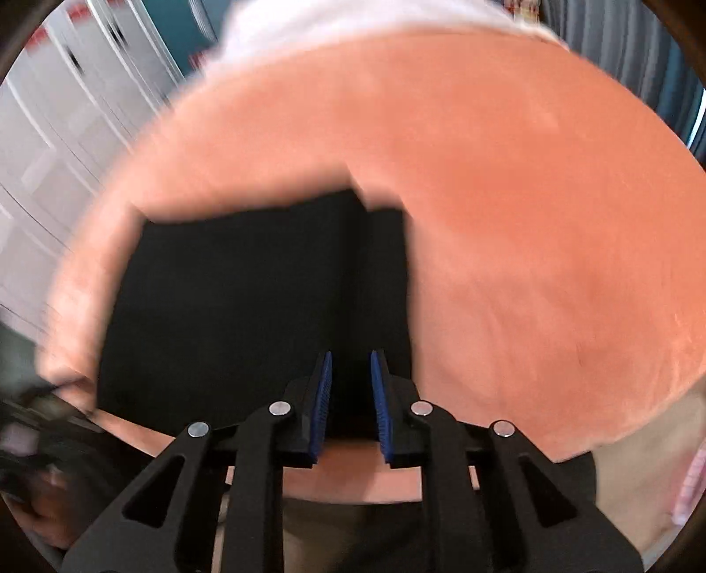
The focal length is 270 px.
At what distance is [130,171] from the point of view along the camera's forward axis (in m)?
0.591

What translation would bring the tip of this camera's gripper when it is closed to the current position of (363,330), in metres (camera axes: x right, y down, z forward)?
(0.007, -0.011, 0.021)

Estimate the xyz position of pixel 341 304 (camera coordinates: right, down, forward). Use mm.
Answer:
(-5, 11, 156)

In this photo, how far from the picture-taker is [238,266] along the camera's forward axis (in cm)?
19.0

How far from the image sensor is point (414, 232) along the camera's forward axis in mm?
220

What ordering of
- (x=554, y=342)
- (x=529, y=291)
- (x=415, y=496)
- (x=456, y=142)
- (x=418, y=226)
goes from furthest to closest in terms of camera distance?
(x=456, y=142), (x=418, y=226), (x=529, y=291), (x=554, y=342), (x=415, y=496)

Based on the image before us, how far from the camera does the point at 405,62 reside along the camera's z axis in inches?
18.31

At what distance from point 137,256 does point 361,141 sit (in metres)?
0.302

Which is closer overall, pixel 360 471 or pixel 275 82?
pixel 360 471

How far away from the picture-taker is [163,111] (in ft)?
4.260

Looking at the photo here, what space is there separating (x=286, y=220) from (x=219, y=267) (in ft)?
0.210

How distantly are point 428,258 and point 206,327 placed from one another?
17.8 cm

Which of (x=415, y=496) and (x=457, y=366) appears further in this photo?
(x=457, y=366)

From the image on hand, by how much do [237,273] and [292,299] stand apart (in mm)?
55

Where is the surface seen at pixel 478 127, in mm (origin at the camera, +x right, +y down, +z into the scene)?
(165, -204, 278)

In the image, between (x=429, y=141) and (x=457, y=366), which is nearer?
(x=457, y=366)

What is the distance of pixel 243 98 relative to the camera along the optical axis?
573 mm

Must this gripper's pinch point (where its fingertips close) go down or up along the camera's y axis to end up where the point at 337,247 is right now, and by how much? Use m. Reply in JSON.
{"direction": "up", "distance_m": 0.061}

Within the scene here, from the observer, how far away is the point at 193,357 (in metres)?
0.171

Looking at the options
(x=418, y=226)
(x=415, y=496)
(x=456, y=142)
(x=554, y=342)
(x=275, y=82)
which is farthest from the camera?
(x=275, y=82)

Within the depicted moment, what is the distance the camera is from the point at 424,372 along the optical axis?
0.171 metres

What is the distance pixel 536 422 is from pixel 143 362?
1.006ft

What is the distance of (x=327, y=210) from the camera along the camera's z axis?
7.45 inches

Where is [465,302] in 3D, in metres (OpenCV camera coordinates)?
(0.084, 0.012, 0.186)

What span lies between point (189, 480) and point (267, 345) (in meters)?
0.118

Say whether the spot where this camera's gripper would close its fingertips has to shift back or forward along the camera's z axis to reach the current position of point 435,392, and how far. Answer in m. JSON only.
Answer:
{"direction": "forward", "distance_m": 0.033}

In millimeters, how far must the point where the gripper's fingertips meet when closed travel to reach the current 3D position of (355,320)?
29
